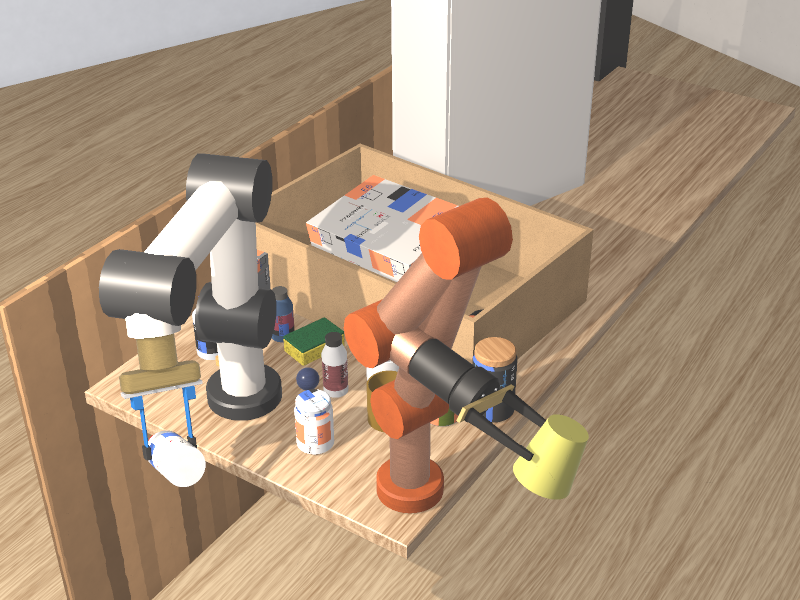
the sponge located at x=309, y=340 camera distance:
2.24 meters
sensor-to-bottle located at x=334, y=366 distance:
2.11 meters
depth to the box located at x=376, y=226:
2.29 meters
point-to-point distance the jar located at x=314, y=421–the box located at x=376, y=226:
0.48 meters
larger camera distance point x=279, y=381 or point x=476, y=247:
Point x=279, y=381
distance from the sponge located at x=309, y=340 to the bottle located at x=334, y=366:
0.14 meters
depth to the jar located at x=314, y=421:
1.98 meters
